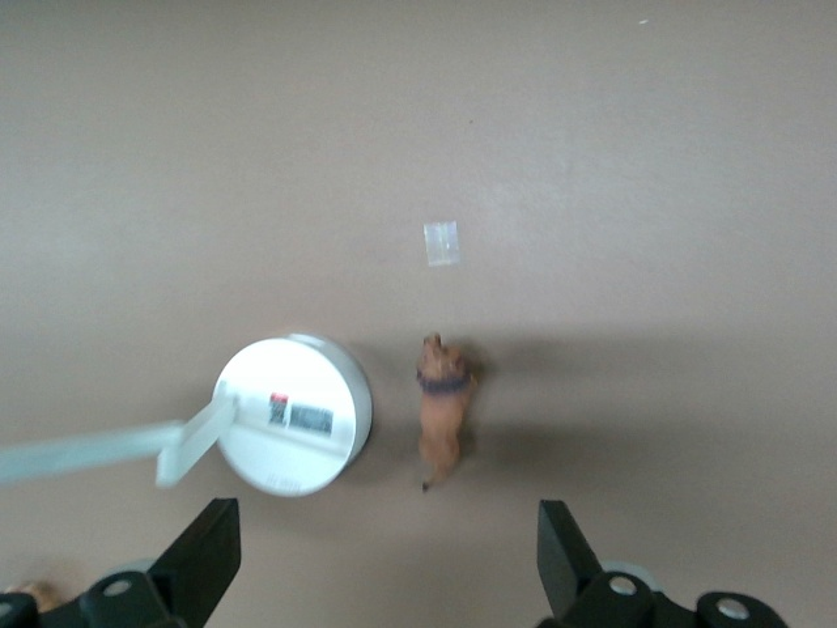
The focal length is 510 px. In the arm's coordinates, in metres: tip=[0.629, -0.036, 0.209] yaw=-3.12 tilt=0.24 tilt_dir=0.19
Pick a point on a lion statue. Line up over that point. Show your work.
Lion statue: at (444, 407)
Going straight down, the gripper lands at: (464, 388)
Error right in the picture ≈ -0.013 m
Error up in the picture ≈ -0.013 m
Picture right, in the arm's axes = (cos(yaw), sin(yaw)) = (cos(-3.12), sin(-3.12)) = (-1.000, -0.022)
Picture up, in the arm's axes = (-sin(yaw), cos(yaw)) = (0.022, -1.000)
Move = error right × picture right + error up × picture up = -0.013 × (-1.000, -0.022) + (-0.013) × (0.022, -1.000) = (0.013, 0.013) m
Goal = tip + move = (0.629, -0.036) + (0.013, 0.013) = (0.642, -0.023) m
Distance to move = √(0.013² + 0.013²) = 0.018 m
Already lined up (within 0.02 m)? 0.018 < 0.02, so yes
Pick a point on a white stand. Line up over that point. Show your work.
White stand: at (294, 416)
Going straight down, the gripper lands at: (464, 388)
Error right in the picture ≈ -0.132 m
Error up in the picture ≈ -0.035 m
Picture right, in the arm's axes = (cos(yaw), sin(yaw)) = (cos(-3.12), sin(-3.12)) = (-1.000, -0.022)
Picture up, in the arm's axes = (-sin(yaw), cos(yaw)) = (0.022, -1.000)
Move = error right × picture right + error up × picture up = -0.132 × (-1.000, -0.022) + (-0.035) × (0.022, -1.000) = (0.131, 0.038) m
Goal = tip + move = (0.629, -0.036) + (0.131, 0.038) = (0.760, 0.002) m
Distance to move = √(0.131² + 0.038²) = 0.136 m
Already lined up (within 0.02 m)? 0.136 ≥ 0.02, so no
